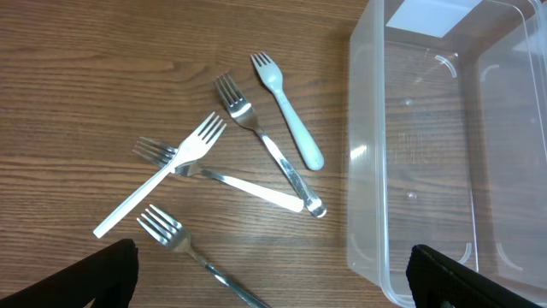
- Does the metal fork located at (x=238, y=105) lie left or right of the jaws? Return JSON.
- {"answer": "left"}
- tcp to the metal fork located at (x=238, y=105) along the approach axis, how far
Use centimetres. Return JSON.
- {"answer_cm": 23.7}
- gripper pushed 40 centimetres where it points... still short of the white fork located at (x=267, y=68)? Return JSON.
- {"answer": false}
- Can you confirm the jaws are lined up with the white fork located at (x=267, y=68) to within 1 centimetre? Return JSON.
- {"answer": false}
